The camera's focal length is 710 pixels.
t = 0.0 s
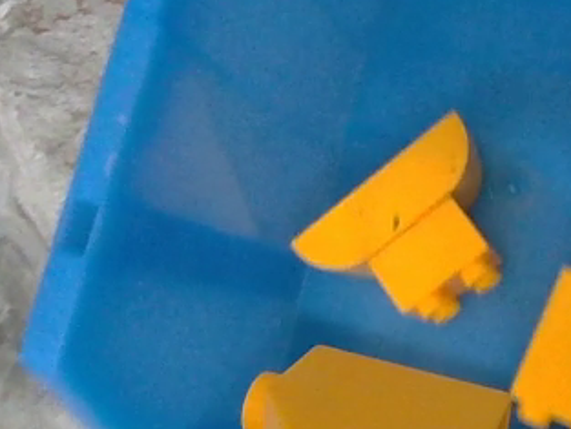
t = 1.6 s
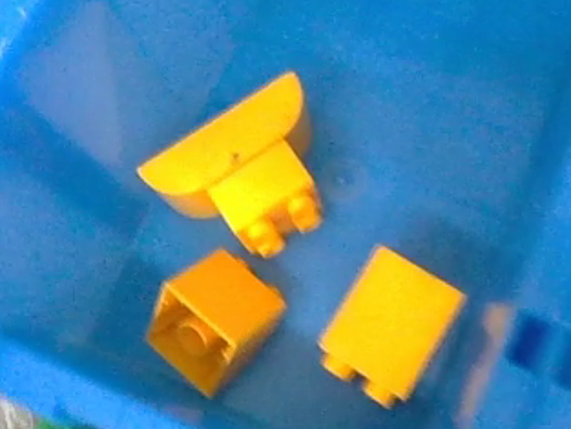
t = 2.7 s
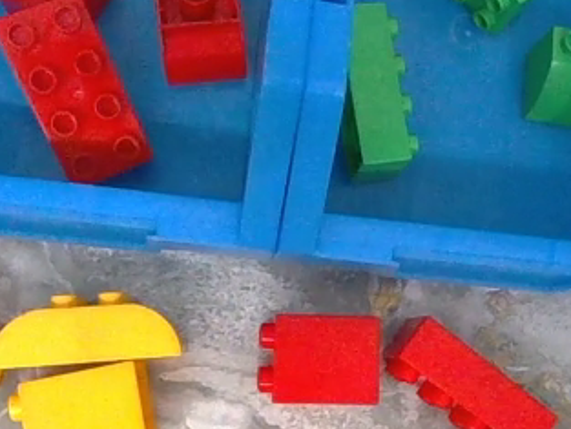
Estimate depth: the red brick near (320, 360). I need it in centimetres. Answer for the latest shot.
25.4 centimeters
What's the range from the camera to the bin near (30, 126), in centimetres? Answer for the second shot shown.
20.4 centimeters
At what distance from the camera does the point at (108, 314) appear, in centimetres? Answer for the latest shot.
25.2 centimeters
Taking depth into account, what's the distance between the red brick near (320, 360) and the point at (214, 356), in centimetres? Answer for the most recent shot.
4.9 centimeters
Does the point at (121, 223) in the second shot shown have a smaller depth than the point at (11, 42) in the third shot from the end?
Yes
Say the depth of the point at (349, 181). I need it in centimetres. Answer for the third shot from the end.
24.9 centimeters
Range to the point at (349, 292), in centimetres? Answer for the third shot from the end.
24.2 centimeters
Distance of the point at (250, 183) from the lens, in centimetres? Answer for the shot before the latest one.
24.2 centimeters
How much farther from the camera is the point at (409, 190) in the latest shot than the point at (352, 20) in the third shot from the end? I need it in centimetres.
5.9 centimeters
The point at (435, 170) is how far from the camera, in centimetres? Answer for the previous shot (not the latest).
26.6 centimeters
